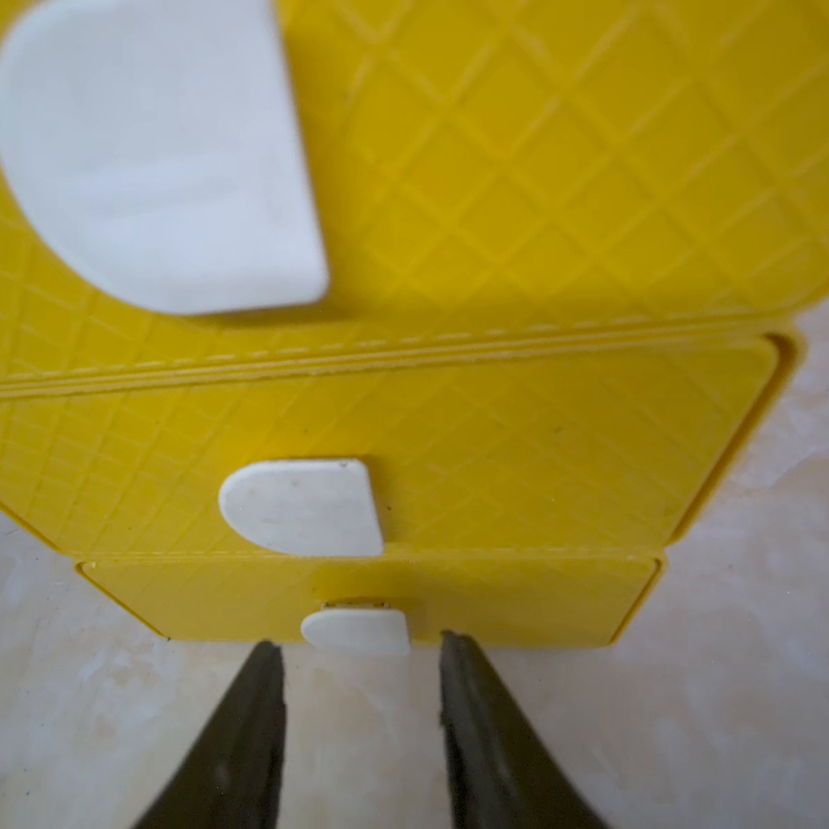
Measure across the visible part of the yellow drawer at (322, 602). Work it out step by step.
Physical size ≈ 18.3 cm
Edge pixels: (122, 605), (642, 599)
Apparent size = √((642 - 122)² + (605 - 599)²) = 520 px
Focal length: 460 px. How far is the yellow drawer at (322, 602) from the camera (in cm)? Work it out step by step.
Depth = focal length × physical size / apparent size = 460 × 18.3 / 520 = 16.2 cm
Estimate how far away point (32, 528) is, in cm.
13.7
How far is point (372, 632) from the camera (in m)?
0.16
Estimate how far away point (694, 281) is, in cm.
6.7
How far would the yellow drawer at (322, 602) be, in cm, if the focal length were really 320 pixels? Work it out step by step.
Depth = focal length × physical size / apparent size = 320 × 18.3 / 520 = 11.3 cm
